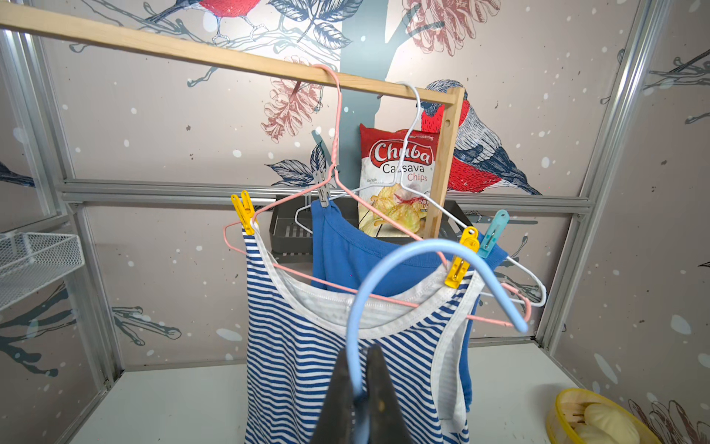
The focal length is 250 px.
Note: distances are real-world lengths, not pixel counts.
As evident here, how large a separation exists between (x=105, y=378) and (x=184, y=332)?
0.186 metres

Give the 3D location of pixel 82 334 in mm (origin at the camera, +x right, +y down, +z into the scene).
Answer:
(-595, 241, 546)

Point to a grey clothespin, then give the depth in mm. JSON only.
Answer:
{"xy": [322, 190], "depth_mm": 395}

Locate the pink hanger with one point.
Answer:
(337,127)

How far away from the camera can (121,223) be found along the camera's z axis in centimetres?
53.4

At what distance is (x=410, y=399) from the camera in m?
0.290

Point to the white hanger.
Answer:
[417, 115]

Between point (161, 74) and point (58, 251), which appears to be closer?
point (58, 251)

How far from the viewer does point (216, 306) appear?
0.630m

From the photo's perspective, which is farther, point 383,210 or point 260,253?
point 383,210

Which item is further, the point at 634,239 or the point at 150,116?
the point at 634,239

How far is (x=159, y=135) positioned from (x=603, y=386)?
118.8 cm

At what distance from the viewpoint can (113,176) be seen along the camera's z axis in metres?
0.503

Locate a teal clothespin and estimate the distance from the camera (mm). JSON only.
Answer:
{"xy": [493, 232], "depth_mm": 285}

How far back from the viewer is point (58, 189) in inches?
18.27

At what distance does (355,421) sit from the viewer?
73mm

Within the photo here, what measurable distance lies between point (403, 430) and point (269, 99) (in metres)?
0.570

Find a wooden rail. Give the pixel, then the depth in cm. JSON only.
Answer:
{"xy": [192, 47], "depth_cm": 19.3}

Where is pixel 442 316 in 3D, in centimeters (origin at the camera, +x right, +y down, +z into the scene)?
(8.8, 9.2, 24.6)

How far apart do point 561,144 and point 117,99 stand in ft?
3.228

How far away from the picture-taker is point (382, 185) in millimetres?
510

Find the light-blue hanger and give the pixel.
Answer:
[415, 244]

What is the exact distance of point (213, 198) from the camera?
510 millimetres
